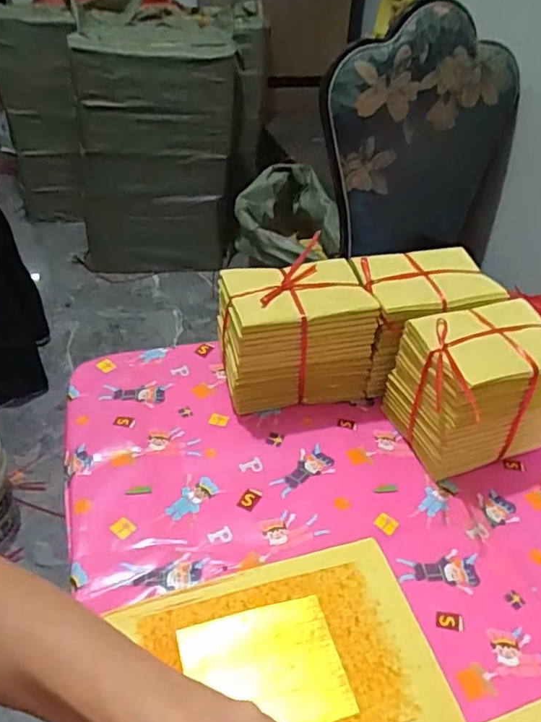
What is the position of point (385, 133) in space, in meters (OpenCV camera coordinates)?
(0.233, -0.458, 1.151)

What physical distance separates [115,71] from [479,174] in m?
1.313

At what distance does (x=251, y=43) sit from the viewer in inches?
87.68

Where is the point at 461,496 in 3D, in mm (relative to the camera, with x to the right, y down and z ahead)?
(203, 144, 584)

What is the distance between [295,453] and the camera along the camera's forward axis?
2.025ft

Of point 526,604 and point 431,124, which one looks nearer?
point 526,604

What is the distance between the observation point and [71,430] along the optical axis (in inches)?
24.85

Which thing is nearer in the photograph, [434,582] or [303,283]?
[434,582]

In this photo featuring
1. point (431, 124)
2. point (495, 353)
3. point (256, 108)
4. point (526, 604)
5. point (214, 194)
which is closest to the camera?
point (526, 604)

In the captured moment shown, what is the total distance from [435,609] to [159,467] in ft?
1.007

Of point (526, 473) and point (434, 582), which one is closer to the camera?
point (434, 582)

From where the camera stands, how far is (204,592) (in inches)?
16.76

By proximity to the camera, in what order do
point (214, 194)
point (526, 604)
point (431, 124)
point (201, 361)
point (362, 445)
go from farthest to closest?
point (214, 194) → point (431, 124) → point (201, 361) → point (362, 445) → point (526, 604)

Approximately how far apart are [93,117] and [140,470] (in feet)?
5.949

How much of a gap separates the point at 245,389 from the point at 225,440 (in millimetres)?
62

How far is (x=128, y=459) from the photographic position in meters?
0.606

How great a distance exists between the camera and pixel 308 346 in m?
0.614

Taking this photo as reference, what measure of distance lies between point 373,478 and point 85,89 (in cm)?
189.1

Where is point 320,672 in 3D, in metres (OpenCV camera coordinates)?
(0.035, 0.221, 0.386)

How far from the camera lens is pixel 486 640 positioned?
462mm

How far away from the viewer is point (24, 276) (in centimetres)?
186.1

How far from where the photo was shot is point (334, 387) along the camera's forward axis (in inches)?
26.36

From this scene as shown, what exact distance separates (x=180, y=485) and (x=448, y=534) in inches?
10.89
